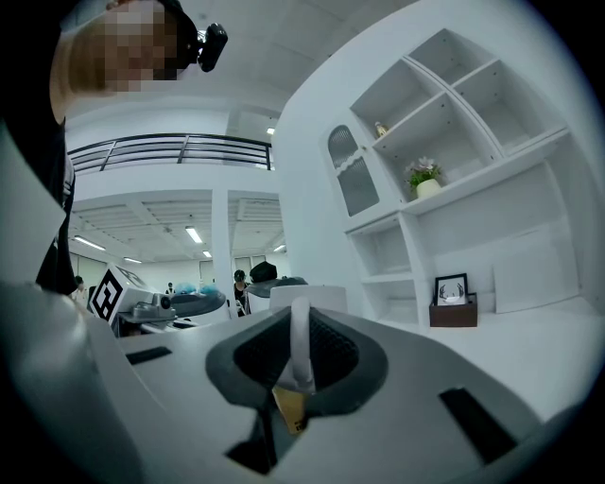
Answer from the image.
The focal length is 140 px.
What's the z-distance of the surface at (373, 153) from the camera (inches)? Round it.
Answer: It's about 21 inches away.
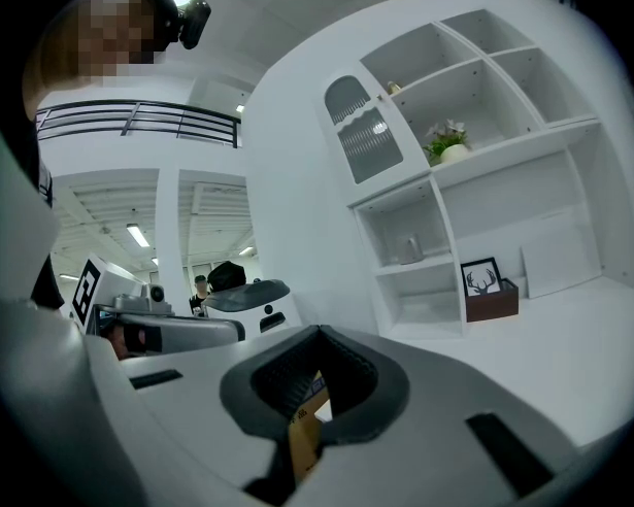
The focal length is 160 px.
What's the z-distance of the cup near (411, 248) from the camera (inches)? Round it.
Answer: It's about 18 inches away.
